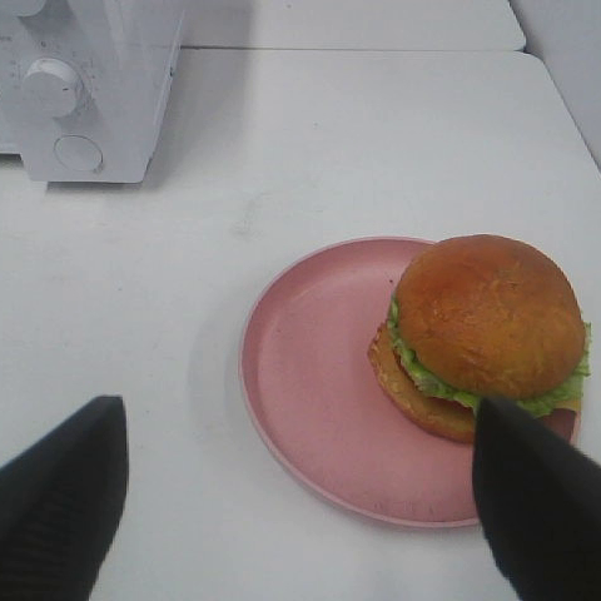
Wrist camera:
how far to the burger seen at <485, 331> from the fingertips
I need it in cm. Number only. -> 21.4
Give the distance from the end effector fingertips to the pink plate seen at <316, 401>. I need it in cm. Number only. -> 27.5
